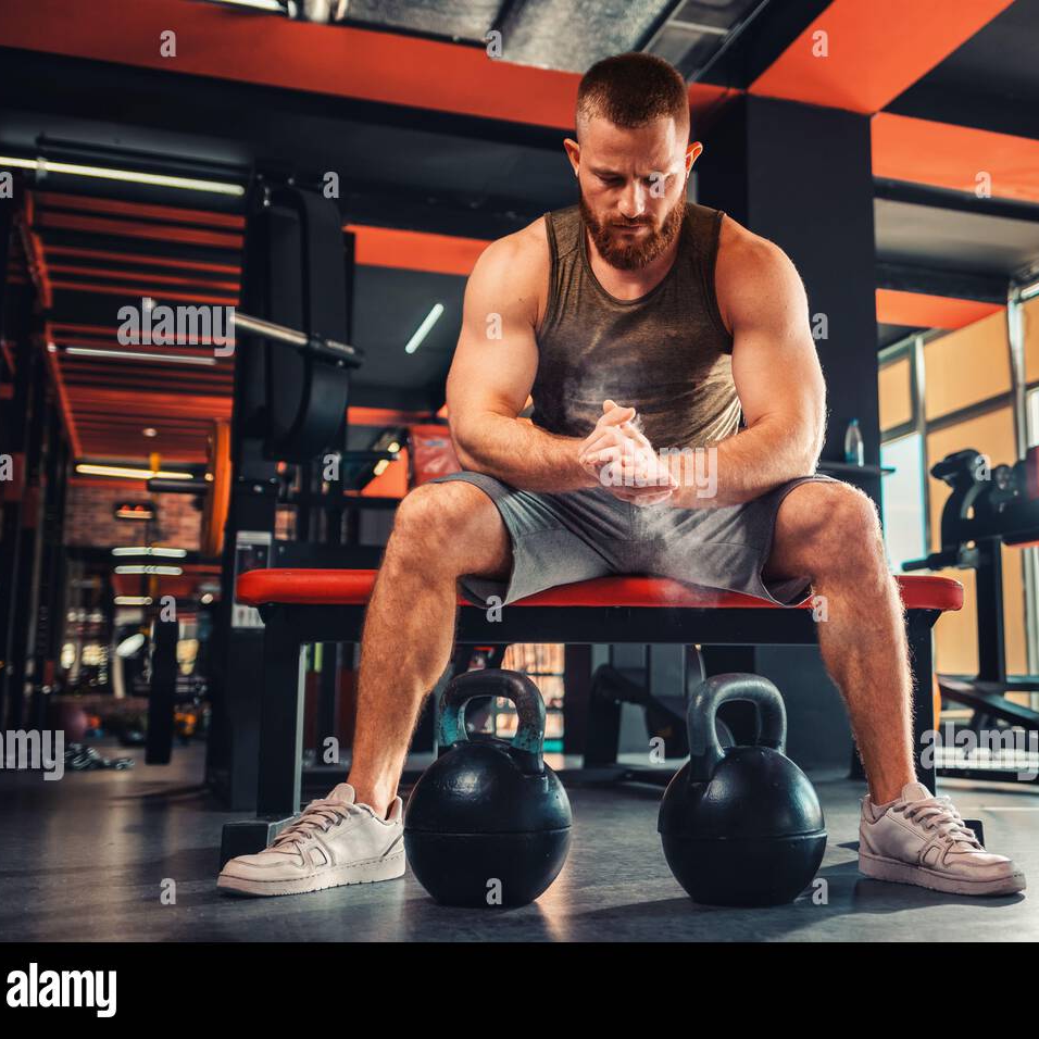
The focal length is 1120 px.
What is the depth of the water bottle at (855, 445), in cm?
428.5
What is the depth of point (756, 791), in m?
1.49
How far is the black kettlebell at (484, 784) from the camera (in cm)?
147.7
